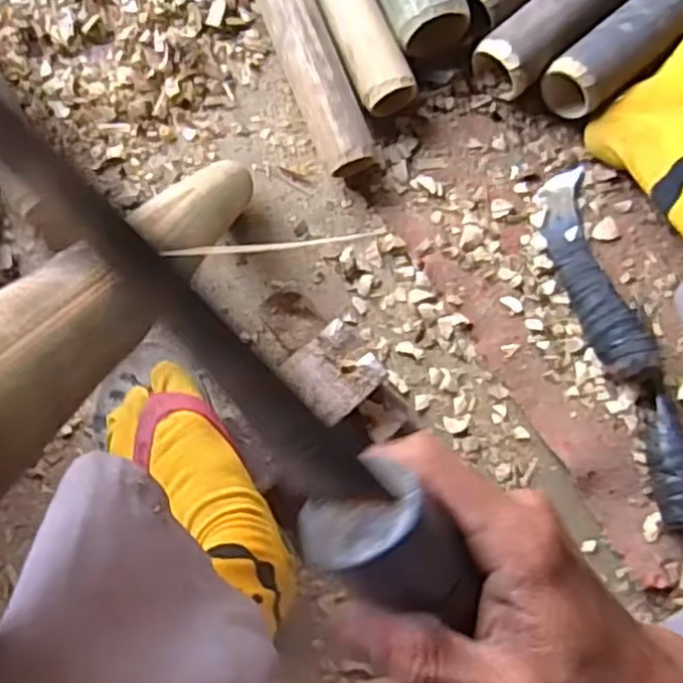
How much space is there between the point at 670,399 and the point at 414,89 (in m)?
0.360

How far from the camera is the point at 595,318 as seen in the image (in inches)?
25.73

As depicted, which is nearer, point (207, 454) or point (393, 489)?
point (393, 489)

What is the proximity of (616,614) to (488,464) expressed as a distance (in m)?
0.414

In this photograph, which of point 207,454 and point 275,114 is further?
point 275,114

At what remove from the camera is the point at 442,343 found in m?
0.676

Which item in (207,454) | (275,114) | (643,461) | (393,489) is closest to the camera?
(393,489)

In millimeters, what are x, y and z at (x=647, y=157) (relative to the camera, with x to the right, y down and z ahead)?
(266, -163, 652)

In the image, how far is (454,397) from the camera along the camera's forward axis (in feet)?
2.189

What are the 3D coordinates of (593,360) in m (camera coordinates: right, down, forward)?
(0.222, 0.015, 0.667)

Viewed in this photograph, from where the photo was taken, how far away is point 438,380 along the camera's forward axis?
2.196 feet

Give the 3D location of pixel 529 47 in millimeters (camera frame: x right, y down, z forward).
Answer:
(169, -268, 663)

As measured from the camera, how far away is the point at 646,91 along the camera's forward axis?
668 millimetres

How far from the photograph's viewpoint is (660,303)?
0.681m

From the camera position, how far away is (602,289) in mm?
653

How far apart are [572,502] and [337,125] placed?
392 millimetres

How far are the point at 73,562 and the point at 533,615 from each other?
0.166 m

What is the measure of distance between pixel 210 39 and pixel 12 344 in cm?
57.7

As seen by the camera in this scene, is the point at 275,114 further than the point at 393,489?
Yes

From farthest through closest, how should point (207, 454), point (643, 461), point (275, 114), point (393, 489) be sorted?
point (275, 114) > point (643, 461) > point (207, 454) > point (393, 489)

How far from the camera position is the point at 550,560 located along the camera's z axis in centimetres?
23.2

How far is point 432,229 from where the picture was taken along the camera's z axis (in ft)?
2.264

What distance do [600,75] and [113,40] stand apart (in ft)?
1.534
